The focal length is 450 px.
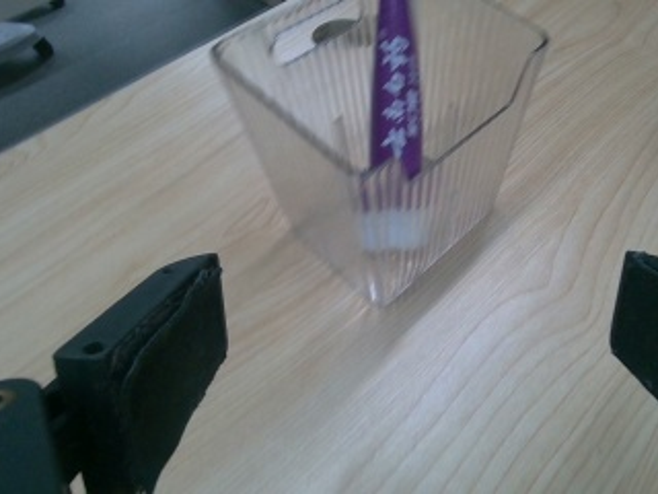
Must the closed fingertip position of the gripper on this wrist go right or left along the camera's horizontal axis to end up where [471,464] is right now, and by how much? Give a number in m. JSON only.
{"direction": "right", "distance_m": 0.041}

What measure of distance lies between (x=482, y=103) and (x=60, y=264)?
0.26 metres

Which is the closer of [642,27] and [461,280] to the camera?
[461,280]

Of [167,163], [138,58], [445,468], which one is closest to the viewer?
[445,468]

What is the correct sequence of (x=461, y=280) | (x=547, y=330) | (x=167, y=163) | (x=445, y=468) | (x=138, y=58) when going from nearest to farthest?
(x=445, y=468) < (x=547, y=330) < (x=461, y=280) < (x=167, y=163) < (x=138, y=58)

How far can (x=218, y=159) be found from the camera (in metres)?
0.31

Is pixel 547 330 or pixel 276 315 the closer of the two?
pixel 547 330

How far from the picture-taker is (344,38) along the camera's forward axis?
0.706 feet

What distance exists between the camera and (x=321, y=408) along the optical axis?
208 millimetres

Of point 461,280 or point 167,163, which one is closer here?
point 461,280

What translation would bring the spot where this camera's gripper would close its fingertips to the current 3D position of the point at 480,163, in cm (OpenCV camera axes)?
(4.8, -4.5, 8.5)

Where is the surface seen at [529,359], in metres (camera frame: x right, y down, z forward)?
(0.096, 0.054, 0.205)

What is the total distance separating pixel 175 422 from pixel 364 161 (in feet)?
0.70

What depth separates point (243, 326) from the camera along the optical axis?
238 millimetres

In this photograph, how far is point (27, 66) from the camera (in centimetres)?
156.3

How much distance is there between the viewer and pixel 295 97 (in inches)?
8.60

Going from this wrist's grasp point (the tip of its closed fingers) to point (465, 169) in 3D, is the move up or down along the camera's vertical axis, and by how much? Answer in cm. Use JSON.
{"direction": "up", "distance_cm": 4.1}

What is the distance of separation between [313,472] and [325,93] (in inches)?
7.04

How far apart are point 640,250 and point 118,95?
1.263 feet

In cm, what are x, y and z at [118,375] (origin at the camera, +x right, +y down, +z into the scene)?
(-2.8, 1.7, 6.3)

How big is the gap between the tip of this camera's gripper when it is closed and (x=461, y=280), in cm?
13.2

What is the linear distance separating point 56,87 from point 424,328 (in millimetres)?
1635

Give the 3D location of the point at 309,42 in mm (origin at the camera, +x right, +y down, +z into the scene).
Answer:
(-9, -97, 213)

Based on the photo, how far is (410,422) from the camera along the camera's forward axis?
198 mm

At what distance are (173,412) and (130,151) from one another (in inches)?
11.56

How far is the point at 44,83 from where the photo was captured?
1494 mm

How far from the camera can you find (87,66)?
4.998 ft
